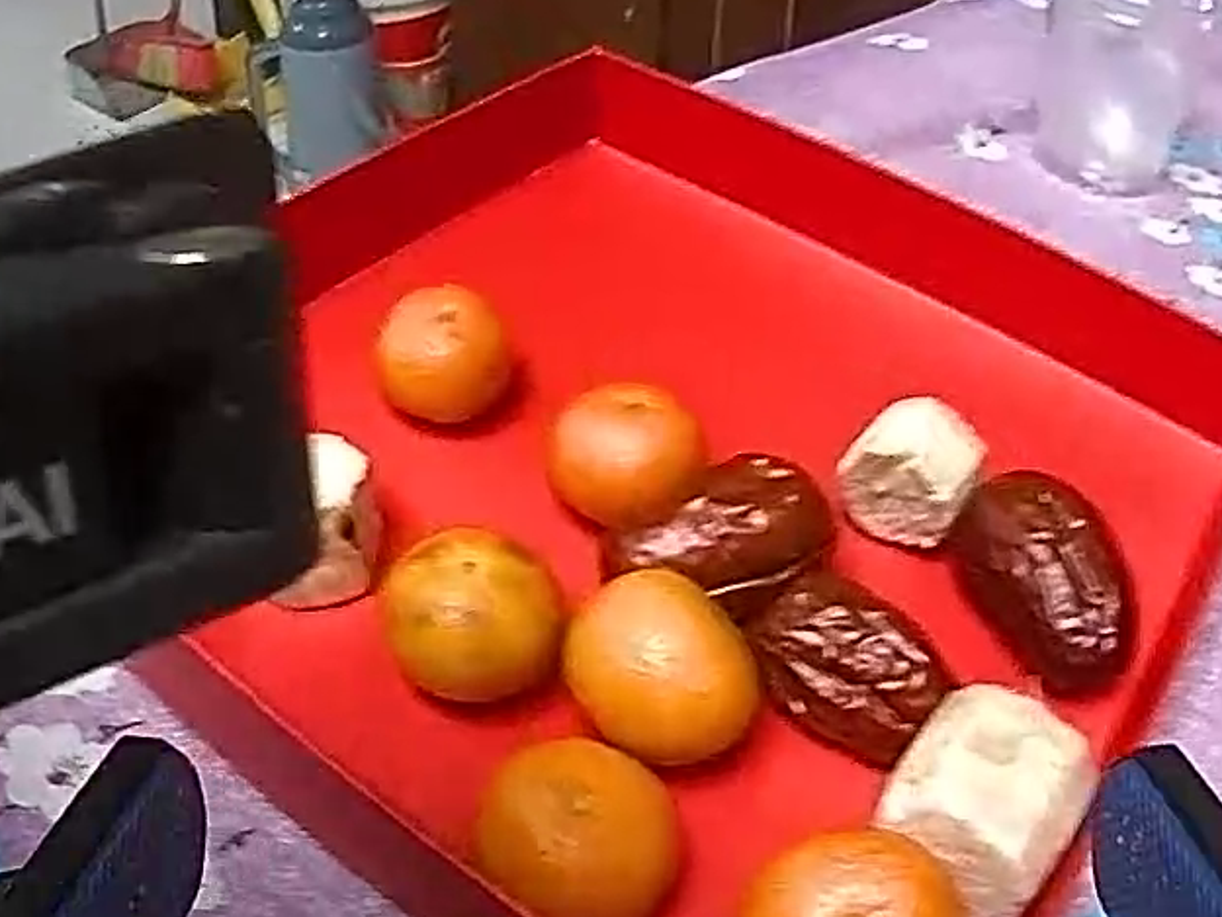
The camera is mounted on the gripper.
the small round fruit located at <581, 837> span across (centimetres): 3.4
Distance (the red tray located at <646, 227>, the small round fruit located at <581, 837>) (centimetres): 21.8
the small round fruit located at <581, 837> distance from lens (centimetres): 18.1
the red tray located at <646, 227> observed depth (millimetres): 361
